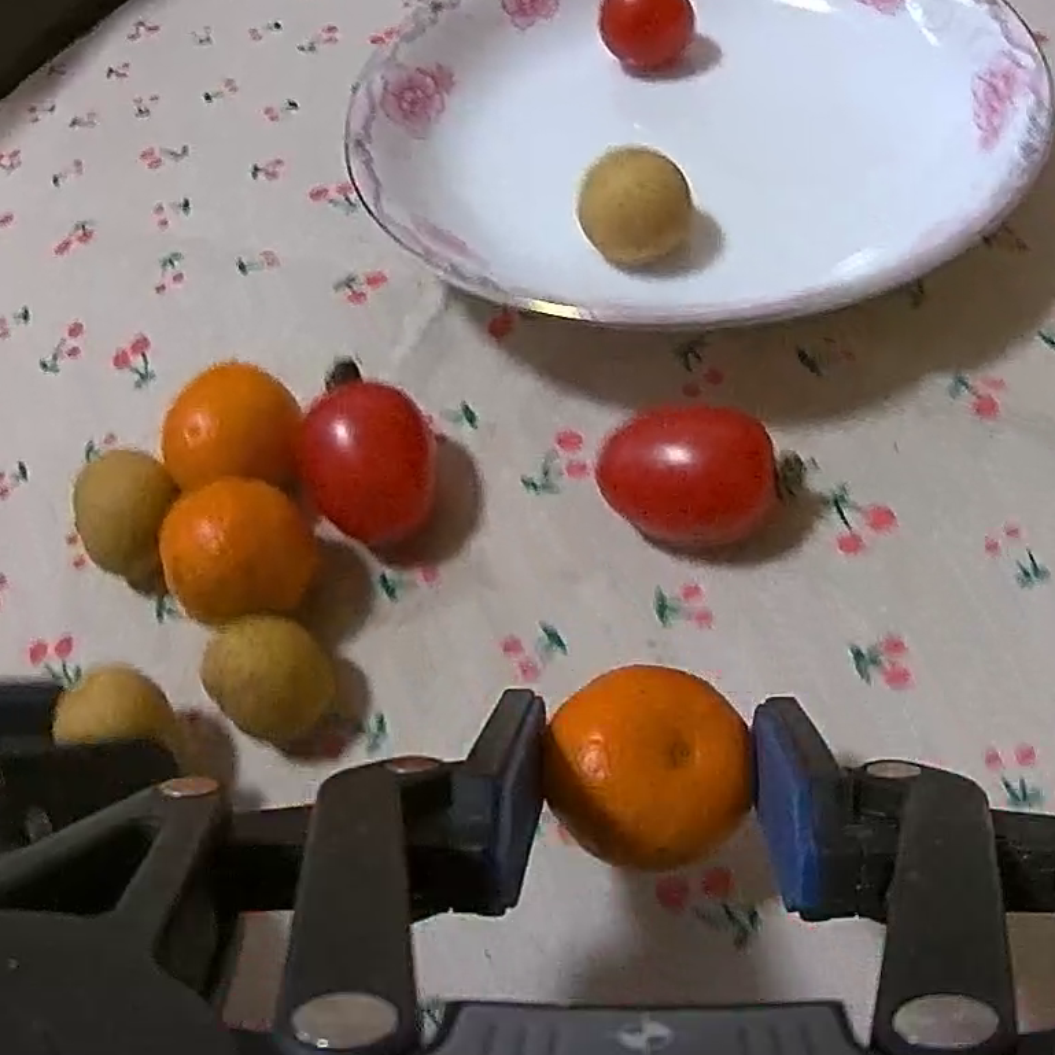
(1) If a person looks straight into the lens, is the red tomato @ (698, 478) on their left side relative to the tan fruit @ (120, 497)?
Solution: yes
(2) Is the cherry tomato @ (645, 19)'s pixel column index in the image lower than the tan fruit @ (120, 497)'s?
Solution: no
